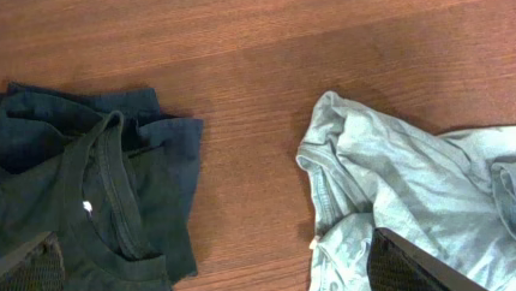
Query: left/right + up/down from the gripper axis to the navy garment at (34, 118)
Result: Left by 0.208 m, down by 0.127 m
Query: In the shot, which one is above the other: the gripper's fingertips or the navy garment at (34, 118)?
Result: The navy garment at (34, 118)
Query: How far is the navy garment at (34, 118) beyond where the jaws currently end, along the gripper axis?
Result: Approx. 0.320 m
